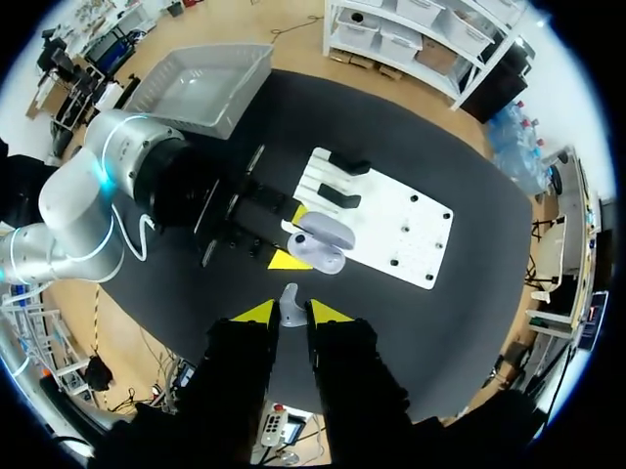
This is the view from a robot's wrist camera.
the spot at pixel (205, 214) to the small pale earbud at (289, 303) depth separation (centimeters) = 7.1
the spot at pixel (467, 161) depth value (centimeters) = 33.8
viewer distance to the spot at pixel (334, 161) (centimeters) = 31.9
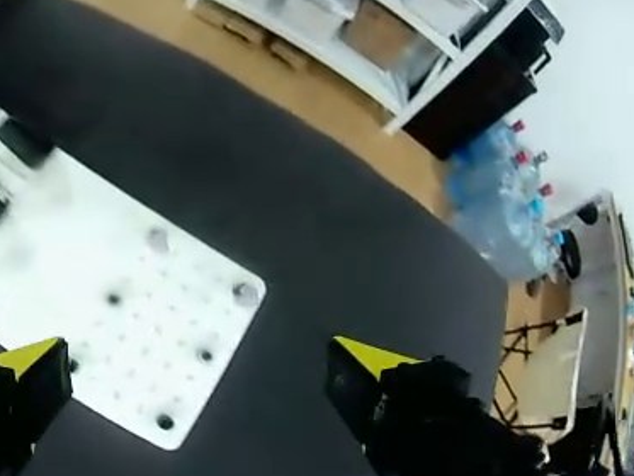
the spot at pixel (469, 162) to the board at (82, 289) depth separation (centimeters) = 149.1
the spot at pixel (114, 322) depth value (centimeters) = 22.5
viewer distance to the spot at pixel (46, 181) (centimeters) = 22.4
